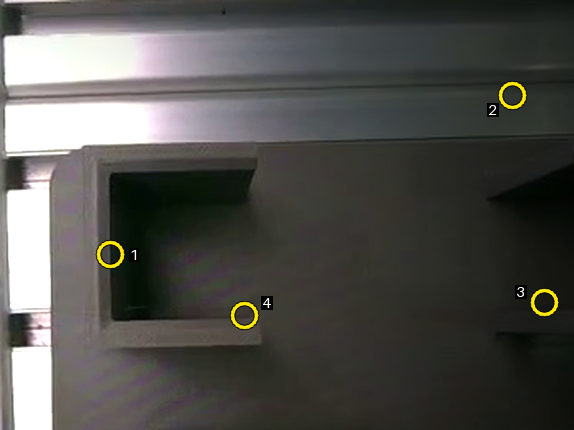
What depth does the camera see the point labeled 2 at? 7.3 inches
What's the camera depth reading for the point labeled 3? 6.8 inches
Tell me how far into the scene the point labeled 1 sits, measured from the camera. 4.8 inches
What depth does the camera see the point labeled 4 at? 6.4 inches
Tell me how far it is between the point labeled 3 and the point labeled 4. 2.9 inches
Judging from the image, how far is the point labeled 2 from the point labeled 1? 4.6 inches
